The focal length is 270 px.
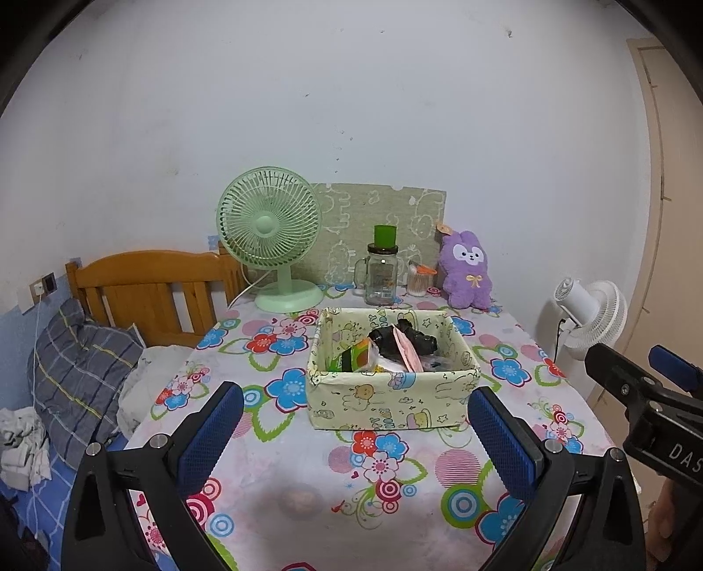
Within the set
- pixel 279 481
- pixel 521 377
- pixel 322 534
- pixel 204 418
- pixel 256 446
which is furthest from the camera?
pixel 521 377

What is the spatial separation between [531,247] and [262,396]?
86.3 centimetres

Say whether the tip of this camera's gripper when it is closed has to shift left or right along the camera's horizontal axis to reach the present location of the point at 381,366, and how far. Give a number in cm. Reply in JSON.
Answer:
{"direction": "right", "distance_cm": 3.0}

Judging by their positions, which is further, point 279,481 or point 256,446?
point 256,446

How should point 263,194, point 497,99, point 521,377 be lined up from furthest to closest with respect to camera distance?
1. point 497,99
2. point 263,194
3. point 521,377

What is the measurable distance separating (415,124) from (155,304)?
99.3 centimetres

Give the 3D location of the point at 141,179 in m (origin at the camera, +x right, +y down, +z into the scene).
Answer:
(-0.691, -0.414, 0.599)

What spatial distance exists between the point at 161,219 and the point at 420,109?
32.89 inches

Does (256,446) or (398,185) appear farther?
(398,185)

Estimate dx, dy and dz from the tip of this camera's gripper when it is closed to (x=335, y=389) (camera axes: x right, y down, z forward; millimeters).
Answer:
(-19, 51, 143)

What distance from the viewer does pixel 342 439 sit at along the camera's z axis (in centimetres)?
30.4

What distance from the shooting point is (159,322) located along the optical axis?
791mm

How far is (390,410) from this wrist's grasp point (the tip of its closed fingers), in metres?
0.188

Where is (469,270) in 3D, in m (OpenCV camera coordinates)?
(0.288, -0.091, 0.634)

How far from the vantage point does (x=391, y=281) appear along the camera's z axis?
0.633 m

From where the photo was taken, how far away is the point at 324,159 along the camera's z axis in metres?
0.630

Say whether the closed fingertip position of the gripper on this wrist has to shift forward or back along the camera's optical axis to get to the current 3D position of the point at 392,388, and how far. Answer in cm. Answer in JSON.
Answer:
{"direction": "forward", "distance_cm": 14.6}

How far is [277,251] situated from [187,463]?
1.605 ft

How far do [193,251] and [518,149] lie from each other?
1.039 m

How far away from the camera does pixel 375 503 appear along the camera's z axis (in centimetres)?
22.5

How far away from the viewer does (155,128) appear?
530 mm

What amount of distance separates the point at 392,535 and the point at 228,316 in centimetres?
54.9

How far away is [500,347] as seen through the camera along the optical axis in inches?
19.15

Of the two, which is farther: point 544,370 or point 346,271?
point 346,271

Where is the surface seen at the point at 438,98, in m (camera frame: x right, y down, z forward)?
(0.230, -0.569, 0.548)

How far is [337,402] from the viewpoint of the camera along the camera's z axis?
283 mm

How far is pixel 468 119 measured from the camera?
1.877 ft
